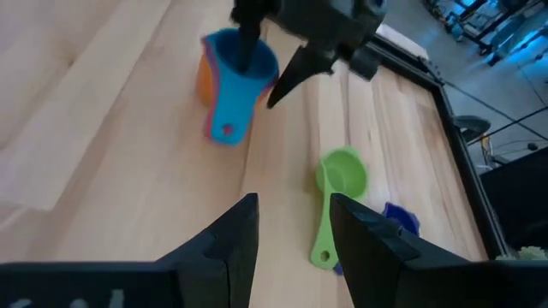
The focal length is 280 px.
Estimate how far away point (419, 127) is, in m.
0.506
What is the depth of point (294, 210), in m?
0.296
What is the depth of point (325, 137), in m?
0.375
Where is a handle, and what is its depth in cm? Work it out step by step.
Pixel: (324, 257)
Opposite edges: (324, 187), (324, 269)
Apparent size = 269 - 187 = 82 px
Real size ~ 8.1 cm
Depth = focal length * real size / apparent size = 280 * 8.1 / 82 = 27.7 cm
